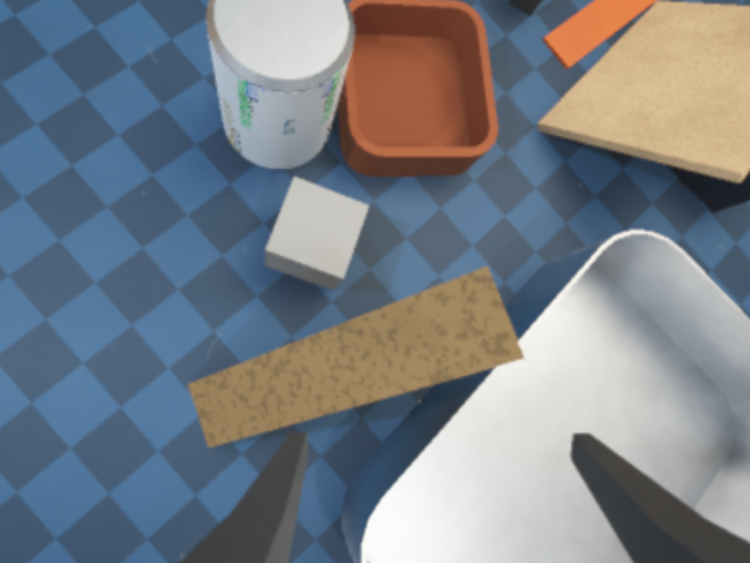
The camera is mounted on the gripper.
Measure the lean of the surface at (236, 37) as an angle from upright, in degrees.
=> 90 deg.
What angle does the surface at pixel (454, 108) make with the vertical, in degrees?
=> 89 deg.
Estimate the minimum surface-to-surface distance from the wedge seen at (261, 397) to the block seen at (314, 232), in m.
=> 0.025 meters.
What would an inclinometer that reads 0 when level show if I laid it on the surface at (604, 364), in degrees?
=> 0 deg.
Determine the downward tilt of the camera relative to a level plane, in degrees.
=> 75 deg.
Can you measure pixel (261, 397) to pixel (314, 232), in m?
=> 0.100 meters.
